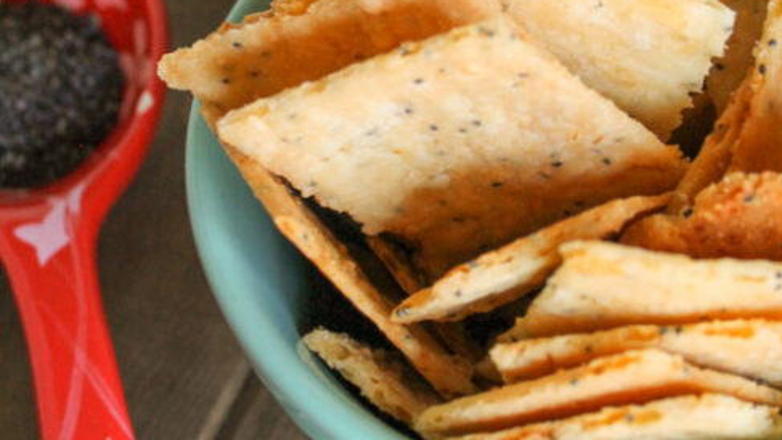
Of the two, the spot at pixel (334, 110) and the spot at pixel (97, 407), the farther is the spot at pixel (97, 407).
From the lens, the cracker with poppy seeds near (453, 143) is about 314 millimeters away.
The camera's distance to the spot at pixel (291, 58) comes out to 317 millimeters.
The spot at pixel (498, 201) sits 323 millimeters from the camera.
